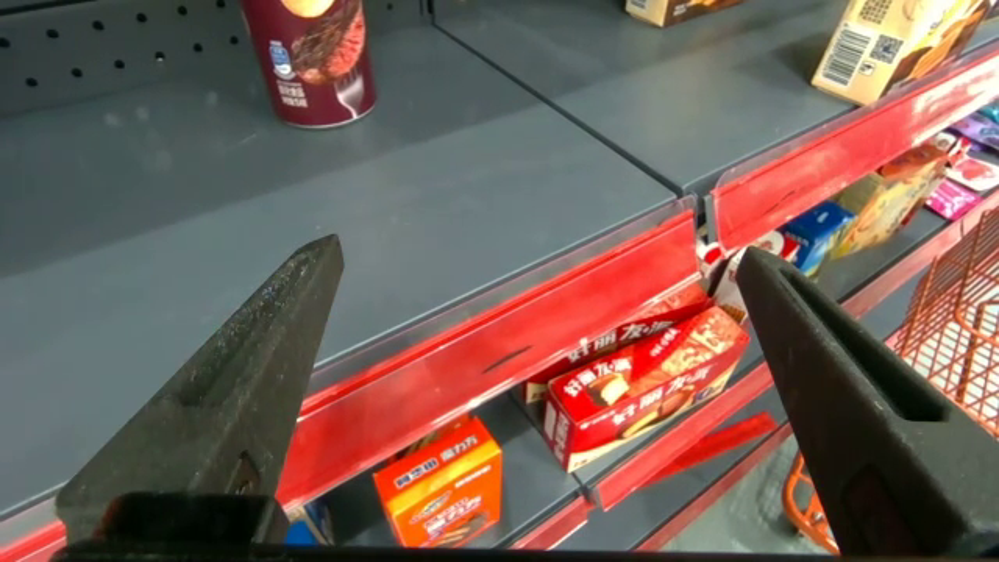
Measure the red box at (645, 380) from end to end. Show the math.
Actual span ≈ 25.3 cm
Endpoints: (545, 433), (743, 330)
Apparent span = sqrt((743 - 545)^2 + (433 - 330)^2) = 223 px
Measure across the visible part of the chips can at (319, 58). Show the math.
Actual span ≈ 5.8 cm
Endpoints: (262, 67), (366, 52)
Apparent span = sqrt((366 - 262)^2 + (67 - 52)^2) = 105 px
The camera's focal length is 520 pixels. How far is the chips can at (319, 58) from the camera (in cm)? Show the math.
Depth = focal length * actual span / apparent span = 520 * 5.8 / 105 = 28.7 cm
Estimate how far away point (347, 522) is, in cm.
54.8
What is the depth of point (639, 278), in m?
0.255
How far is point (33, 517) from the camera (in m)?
0.156
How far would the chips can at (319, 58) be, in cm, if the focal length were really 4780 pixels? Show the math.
Depth = focal length * actual span / apparent span = 4780 * 5.8 / 105 = 264.0 cm
